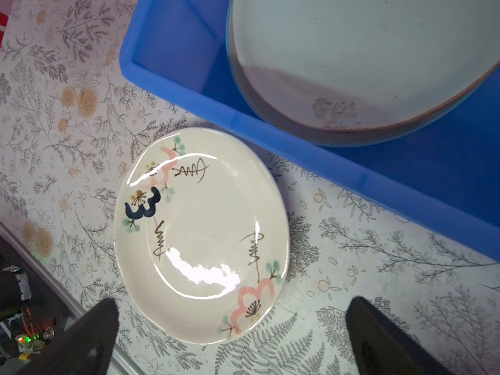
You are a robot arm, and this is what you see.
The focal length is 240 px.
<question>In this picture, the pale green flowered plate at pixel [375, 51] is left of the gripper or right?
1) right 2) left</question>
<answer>1</answer>
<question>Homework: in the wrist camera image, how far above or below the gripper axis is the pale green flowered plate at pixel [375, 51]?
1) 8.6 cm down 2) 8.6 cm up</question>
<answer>2</answer>
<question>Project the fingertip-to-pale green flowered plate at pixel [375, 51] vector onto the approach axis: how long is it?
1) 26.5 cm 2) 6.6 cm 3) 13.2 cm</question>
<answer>3</answer>
